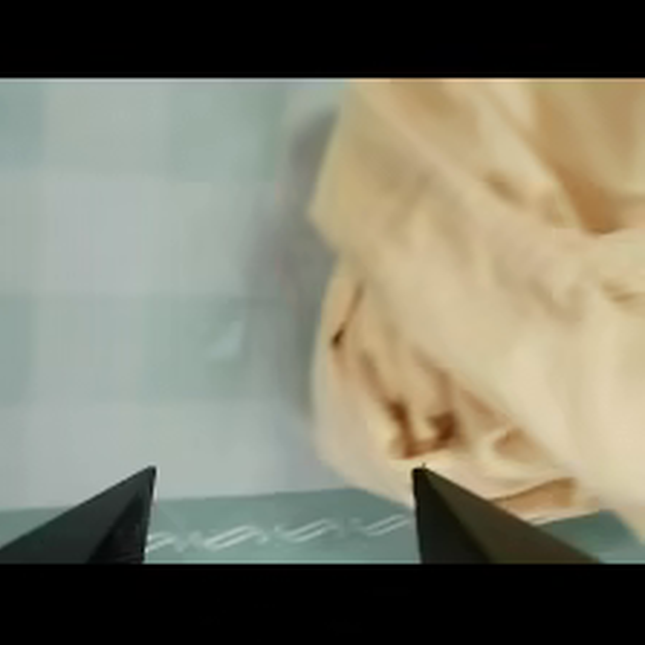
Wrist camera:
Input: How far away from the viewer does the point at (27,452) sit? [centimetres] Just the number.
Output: 26.0
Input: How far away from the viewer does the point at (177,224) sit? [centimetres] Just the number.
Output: 25.6
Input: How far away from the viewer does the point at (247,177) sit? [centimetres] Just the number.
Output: 26.0
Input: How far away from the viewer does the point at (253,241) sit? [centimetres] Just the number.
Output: 26.7
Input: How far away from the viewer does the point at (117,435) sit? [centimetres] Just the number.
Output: 27.0
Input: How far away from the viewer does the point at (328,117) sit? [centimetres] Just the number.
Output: 26.6
